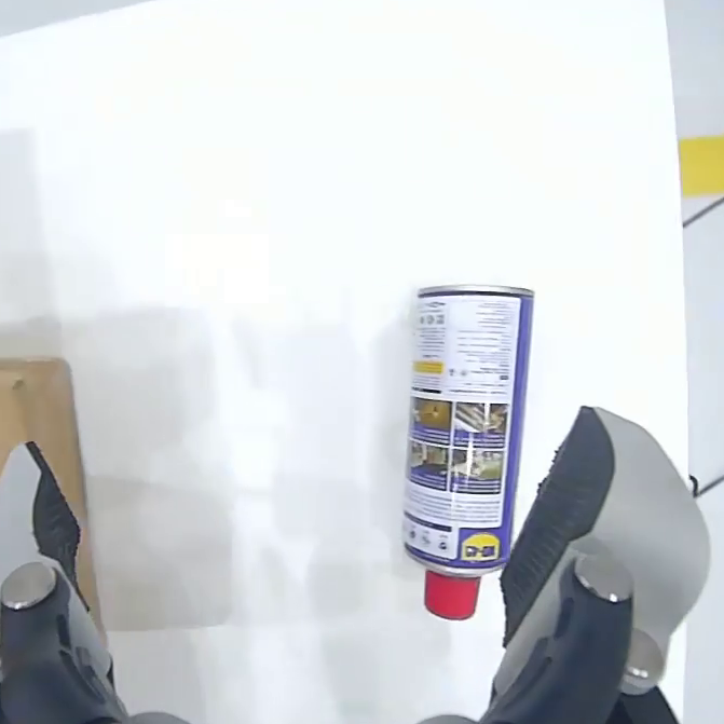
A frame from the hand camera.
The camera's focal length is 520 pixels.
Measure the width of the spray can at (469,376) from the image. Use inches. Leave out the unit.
2.4

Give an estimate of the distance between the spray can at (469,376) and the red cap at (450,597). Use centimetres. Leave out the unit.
13.5

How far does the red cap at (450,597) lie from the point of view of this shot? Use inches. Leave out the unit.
12.3

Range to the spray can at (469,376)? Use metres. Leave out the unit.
0.275

